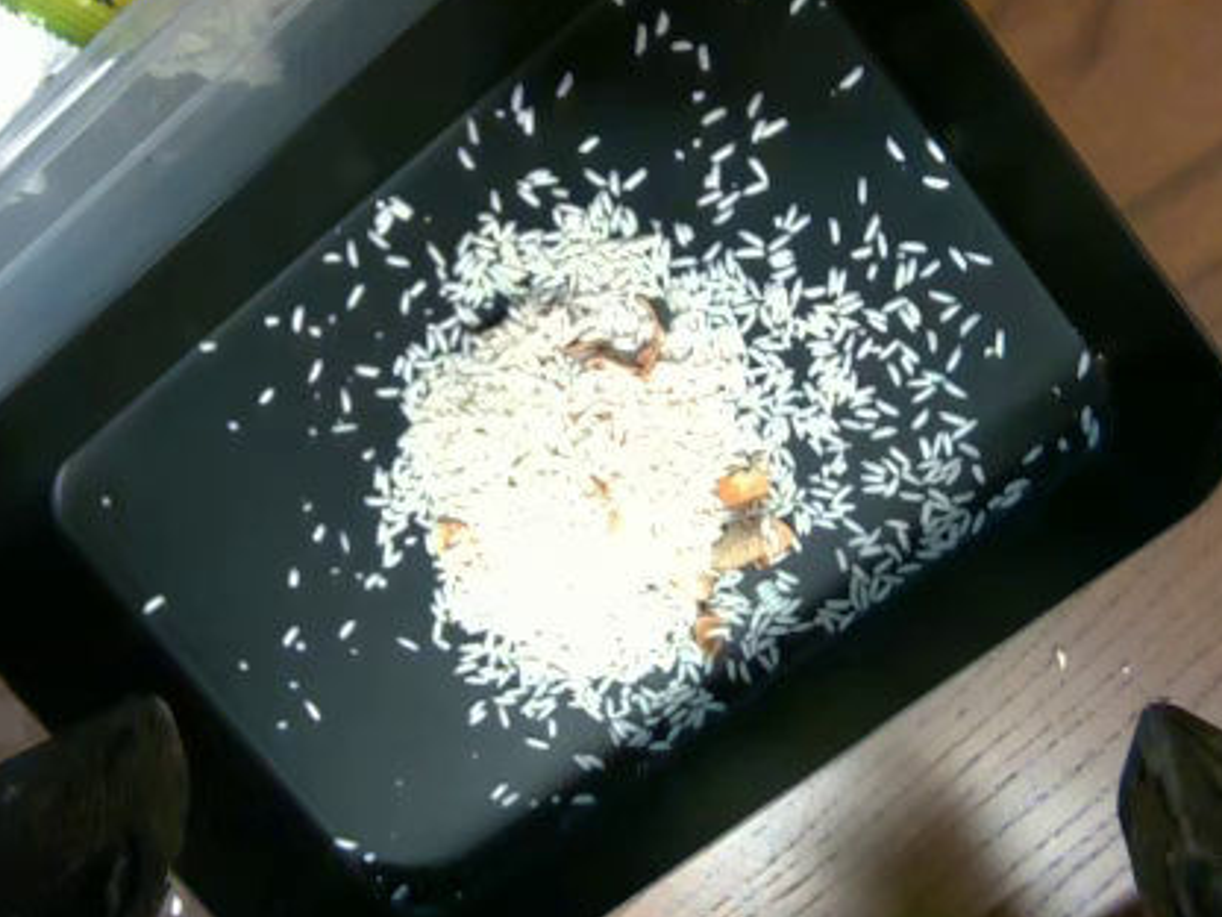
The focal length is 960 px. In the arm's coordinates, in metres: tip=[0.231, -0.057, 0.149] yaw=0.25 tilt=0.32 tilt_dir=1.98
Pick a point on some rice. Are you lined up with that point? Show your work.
Rice: at (588, 471)
Going straight down, the gripper lands at: (674, 502)
Error right in the picture ≈ -0.022 m
Error up in the picture ≈ 0.008 m
Picture right, in the arm's axes = (cos(yaw), sin(yaw)) = (cos(0.25), sin(0.25)) = (0.969, 0.247)
Picture up, in the arm's axes = (-sin(yaw), cos(yaw)) = (-0.247, 0.969)
Move = error right × picture right + error up × picture up = -0.022 × (0.969, 0.247) + 0.008 × (-0.247, 0.969) = (-0.023, 0.002) m
Target = tip + move = (0.231, -0.057) + (-0.023, 0.002) = (0.208, -0.055) m
Length of the move = √((-0.023)² + 0.002²) = 0.023 m
Lined up (within 0.02 m)? 0.023 ≥ 0.02, so no
